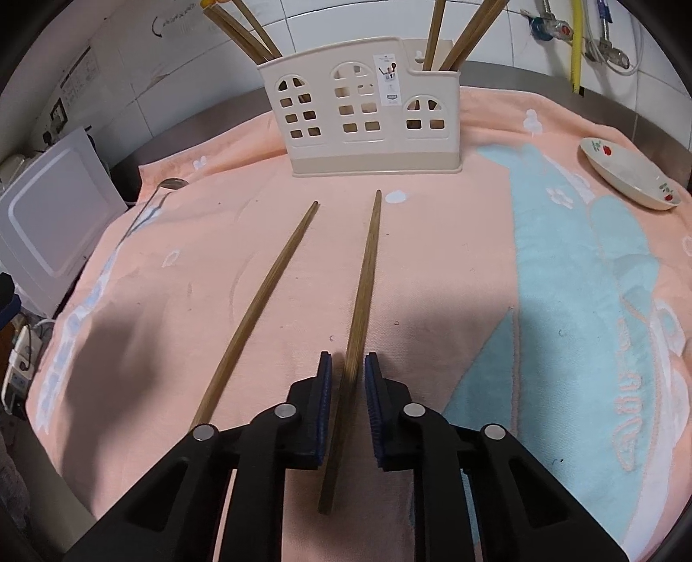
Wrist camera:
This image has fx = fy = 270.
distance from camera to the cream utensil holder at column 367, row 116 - 20.8 cm.
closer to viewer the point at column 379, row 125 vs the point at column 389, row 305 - The point at column 389, row 305.
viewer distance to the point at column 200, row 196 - 31.7 cm.
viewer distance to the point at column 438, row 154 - 22.4 cm.
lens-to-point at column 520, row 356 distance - 11.2 cm.
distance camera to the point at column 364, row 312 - 14.7 cm.
